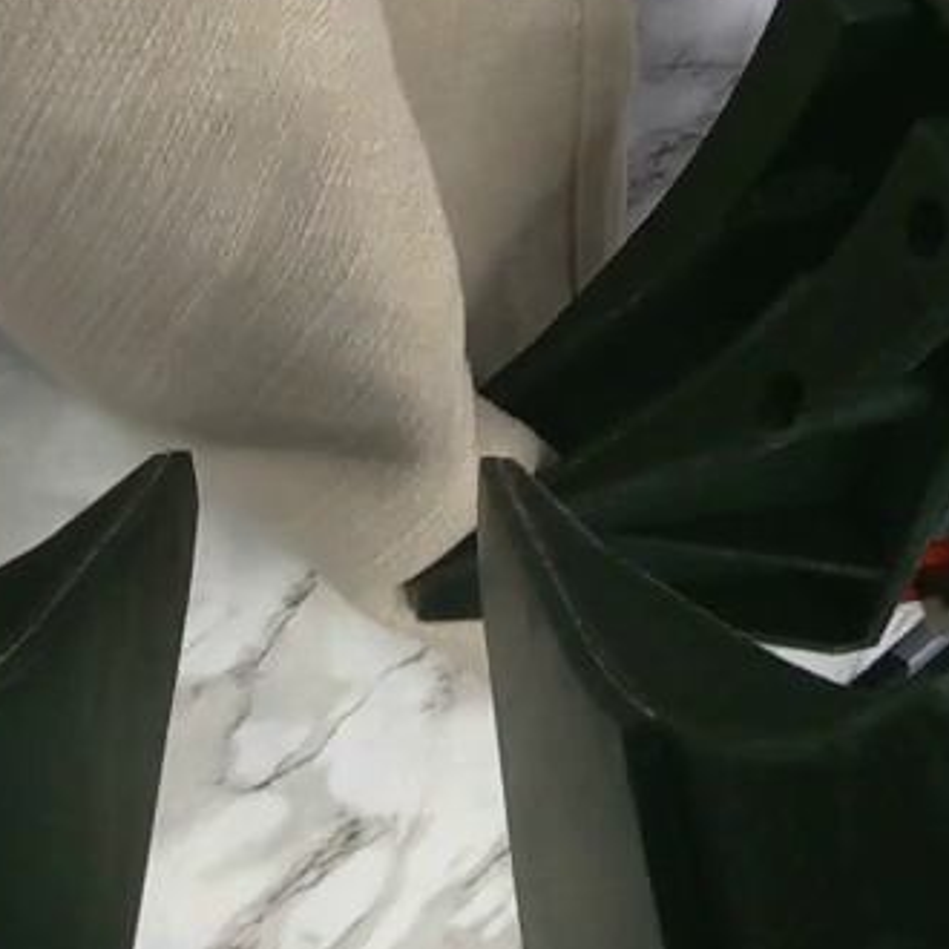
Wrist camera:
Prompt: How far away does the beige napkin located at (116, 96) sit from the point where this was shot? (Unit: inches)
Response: 4.9 inches.

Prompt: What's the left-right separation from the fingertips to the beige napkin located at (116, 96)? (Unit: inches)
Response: Left by 0.9 inches.

